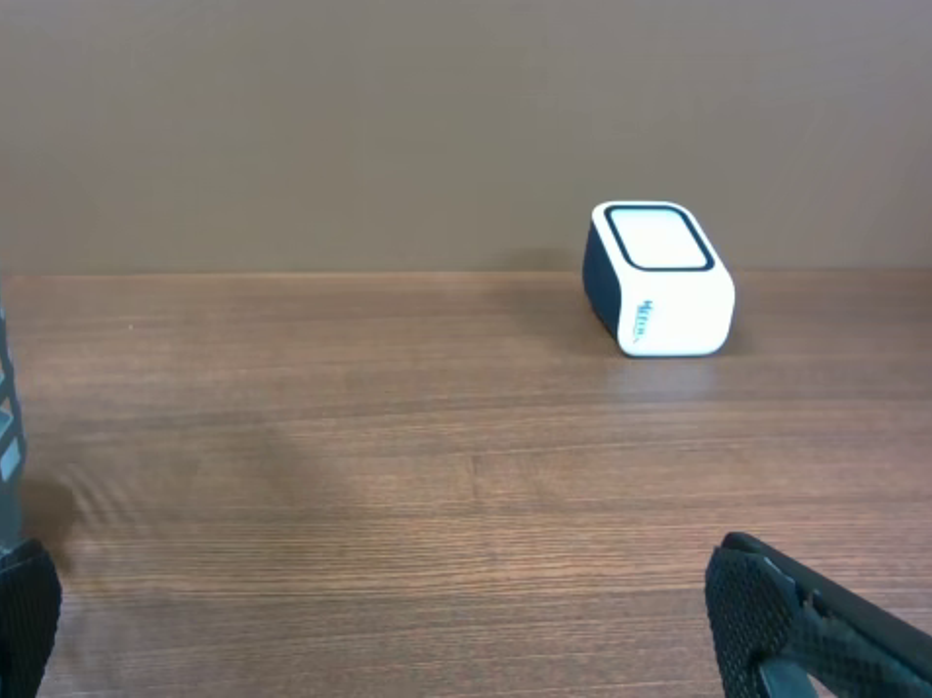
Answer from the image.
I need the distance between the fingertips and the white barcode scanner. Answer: 17.2 inches.
